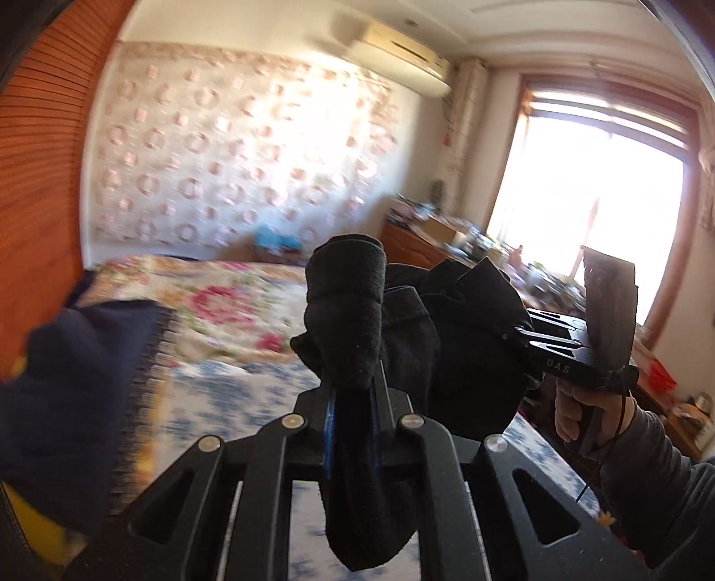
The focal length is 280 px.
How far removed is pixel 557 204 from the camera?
1.40 meters

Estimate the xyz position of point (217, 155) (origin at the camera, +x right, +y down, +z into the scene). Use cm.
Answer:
(-90.5, -93.0, 146.5)

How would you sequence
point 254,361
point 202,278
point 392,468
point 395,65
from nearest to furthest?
1. point 392,468
2. point 254,361
3. point 202,278
4. point 395,65

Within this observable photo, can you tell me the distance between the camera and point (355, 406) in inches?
4.00

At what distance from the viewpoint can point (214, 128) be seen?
135.7cm

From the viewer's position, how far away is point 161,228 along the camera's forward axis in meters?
1.51

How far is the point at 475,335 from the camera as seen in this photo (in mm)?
240

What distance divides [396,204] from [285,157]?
0.98m

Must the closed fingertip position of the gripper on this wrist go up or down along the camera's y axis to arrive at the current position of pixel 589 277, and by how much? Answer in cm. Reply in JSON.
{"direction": "up", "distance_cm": 5.5}

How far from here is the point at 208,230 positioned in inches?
66.39

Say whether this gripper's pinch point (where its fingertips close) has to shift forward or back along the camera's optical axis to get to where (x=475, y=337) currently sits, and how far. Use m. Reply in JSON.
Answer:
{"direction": "forward", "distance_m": 0.108}

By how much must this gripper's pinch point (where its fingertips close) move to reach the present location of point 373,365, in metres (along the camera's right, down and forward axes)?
(0.008, -0.007, -0.022)

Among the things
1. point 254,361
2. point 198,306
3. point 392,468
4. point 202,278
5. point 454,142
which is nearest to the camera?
point 392,468

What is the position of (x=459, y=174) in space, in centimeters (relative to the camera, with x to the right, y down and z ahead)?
(83.1, -98.3, 192.4)

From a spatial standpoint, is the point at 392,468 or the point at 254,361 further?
the point at 254,361

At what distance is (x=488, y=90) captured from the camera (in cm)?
158.5

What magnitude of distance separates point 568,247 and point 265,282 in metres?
1.81

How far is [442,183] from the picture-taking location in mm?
2100

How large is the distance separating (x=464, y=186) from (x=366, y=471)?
2.29 metres

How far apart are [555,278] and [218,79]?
2.50 meters

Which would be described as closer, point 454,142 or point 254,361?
point 254,361

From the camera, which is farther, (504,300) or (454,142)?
(454,142)

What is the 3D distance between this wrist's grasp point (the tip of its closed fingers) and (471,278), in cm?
18.0

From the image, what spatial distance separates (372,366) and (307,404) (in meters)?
0.03

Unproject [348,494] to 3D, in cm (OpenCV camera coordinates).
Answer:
(-0.3, 7.9, 8.9)

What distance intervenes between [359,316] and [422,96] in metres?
2.48

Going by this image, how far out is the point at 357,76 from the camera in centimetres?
154.1
